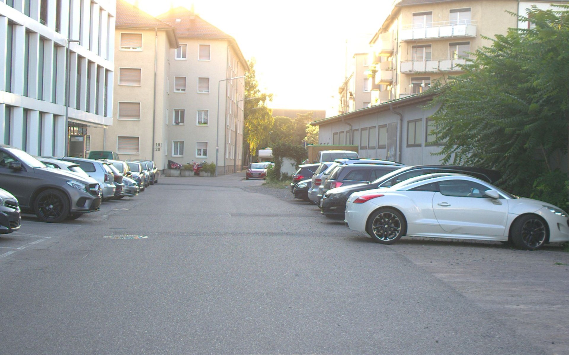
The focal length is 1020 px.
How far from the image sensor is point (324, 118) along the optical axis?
2507 inches

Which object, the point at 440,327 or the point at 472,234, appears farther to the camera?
the point at 472,234

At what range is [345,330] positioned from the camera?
9.03 metres

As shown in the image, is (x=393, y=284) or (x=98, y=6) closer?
(x=393, y=284)

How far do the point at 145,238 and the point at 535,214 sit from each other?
283 inches

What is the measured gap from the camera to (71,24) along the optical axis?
166 feet

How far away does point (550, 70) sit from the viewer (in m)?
19.2

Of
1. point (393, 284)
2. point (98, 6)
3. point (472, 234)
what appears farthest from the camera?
point (98, 6)

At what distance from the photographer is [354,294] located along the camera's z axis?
37.3ft

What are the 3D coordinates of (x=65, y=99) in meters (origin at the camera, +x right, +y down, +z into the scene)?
(-10.80, -3.66, 50.46)

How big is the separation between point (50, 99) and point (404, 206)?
1186 inches

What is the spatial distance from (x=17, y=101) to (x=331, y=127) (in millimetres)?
25415

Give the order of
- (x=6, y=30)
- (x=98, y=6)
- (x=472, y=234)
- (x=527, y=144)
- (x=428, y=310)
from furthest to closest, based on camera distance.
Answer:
(x=98, y=6) → (x=6, y=30) → (x=527, y=144) → (x=472, y=234) → (x=428, y=310)

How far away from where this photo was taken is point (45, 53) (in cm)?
4516

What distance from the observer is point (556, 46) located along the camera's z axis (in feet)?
61.8

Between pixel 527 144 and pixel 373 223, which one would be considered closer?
pixel 373 223

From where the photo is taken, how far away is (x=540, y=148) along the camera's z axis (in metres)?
25.5

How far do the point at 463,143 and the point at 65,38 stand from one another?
2641cm

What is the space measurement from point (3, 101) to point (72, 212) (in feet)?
60.0

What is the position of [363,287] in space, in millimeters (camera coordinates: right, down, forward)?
(962, 1339, 12072)

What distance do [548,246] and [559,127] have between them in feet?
11.7

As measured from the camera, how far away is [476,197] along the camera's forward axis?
18.6 meters

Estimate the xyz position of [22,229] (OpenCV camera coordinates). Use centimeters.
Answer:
(-456, 97, 1779)
